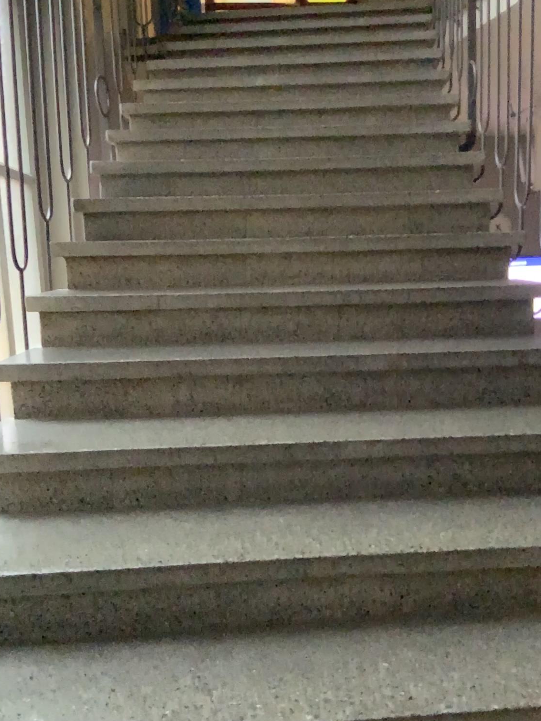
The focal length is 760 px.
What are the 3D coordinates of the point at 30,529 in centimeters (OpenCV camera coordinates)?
(-53, 38, 171)

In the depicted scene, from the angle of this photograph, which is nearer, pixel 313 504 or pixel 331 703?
pixel 331 703

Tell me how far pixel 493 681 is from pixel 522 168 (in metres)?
1.88

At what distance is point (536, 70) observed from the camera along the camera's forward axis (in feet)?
8.16

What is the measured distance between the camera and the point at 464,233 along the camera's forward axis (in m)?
2.74

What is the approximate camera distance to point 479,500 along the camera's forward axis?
70.2 inches

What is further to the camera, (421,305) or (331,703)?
(421,305)

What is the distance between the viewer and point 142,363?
211 cm

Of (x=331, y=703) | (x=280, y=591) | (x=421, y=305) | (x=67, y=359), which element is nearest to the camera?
(x=331, y=703)

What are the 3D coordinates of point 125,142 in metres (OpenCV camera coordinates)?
(-0.66, -0.99, 3.53)

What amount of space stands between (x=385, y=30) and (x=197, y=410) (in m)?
3.26

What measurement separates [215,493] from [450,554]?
58cm

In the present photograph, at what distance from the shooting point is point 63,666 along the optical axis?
1.41 meters

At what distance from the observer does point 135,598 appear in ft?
5.00

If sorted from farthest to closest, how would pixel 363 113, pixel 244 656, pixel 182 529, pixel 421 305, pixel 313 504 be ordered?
pixel 363 113 → pixel 421 305 → pixel 313 504 → pixel 182 529 → pixel 244 656

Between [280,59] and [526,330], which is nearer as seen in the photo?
[526,330]

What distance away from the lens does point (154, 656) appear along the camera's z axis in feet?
4.73

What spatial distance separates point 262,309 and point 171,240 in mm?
562

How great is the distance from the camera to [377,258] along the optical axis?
2.58 metres

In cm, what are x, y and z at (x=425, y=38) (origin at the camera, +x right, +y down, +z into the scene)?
(87, -182, 434)

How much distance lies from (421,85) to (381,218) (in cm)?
141

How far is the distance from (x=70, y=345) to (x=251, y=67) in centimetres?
252

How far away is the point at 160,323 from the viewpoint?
7.85 feet
